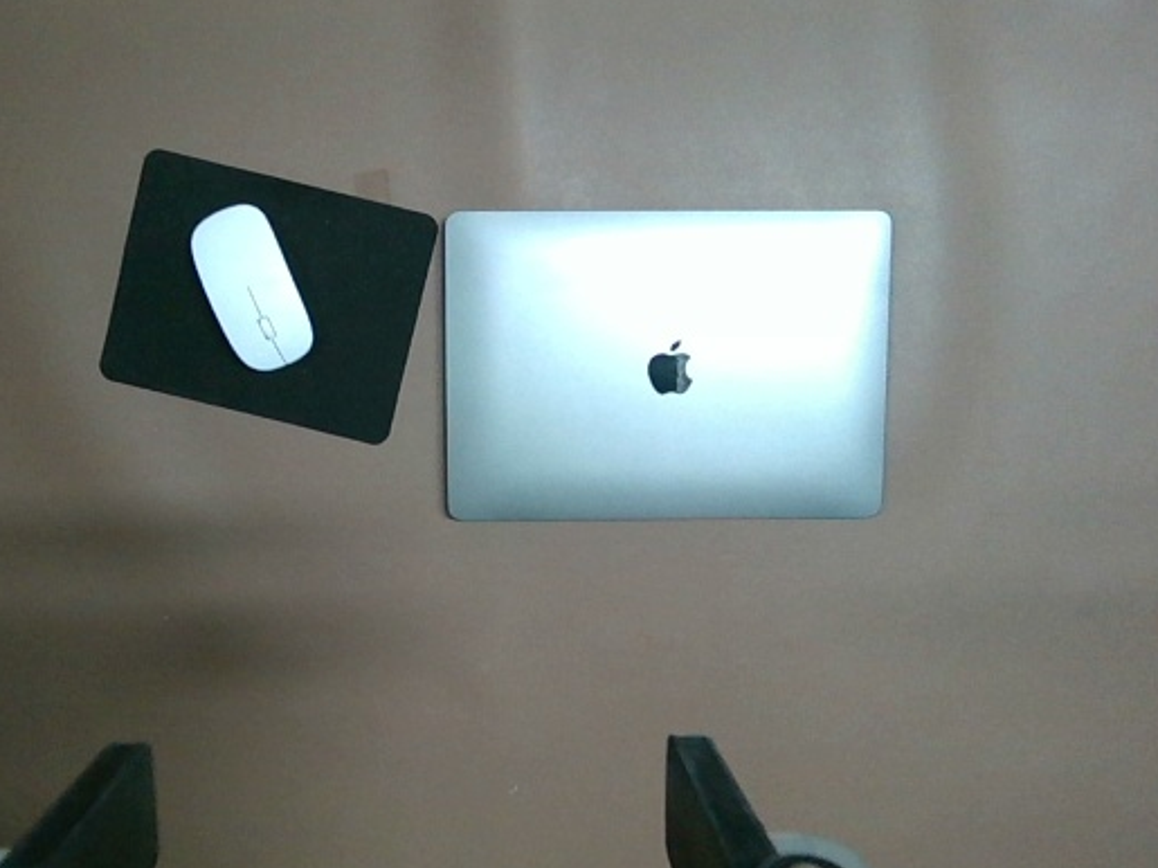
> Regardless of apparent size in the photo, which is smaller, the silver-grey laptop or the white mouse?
the white mouse
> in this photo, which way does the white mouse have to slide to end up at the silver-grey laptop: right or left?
right
